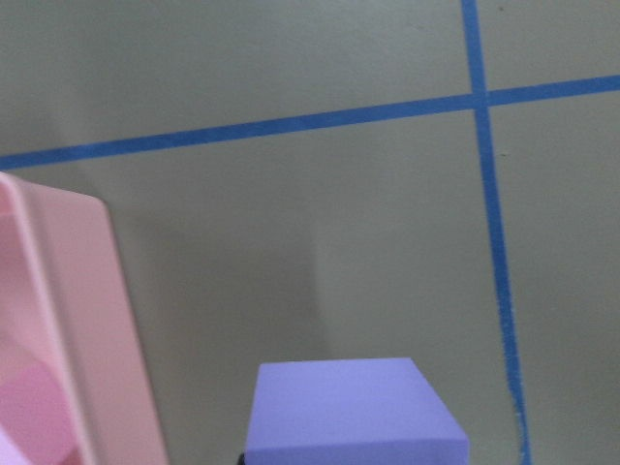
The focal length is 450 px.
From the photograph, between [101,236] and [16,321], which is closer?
[101,236]

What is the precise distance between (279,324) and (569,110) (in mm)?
251

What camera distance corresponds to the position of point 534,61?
30.6cm

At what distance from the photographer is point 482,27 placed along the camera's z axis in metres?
0.30

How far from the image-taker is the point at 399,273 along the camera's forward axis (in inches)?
12.52

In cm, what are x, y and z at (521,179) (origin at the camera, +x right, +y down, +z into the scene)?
(14.7, -3.6, 31.1)

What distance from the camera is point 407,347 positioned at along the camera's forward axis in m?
0.32

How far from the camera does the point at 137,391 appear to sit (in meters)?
0.31

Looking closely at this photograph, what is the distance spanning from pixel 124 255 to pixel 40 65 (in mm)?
146

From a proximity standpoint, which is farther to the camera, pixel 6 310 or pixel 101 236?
pixel 6 310

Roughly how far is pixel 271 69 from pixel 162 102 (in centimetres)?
8.0

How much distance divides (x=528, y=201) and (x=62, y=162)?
331mm

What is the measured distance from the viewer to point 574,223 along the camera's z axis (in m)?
0.31

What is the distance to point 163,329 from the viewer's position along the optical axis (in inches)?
12.75

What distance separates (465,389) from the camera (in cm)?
32.2

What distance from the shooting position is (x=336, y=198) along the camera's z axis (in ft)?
1.03

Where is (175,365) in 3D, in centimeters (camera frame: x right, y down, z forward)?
(-9.8, 9.8, 32.5)

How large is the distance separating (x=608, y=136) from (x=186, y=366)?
0.34 metres

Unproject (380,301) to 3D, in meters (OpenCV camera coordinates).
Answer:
(0.050, 0.051, 0.320)
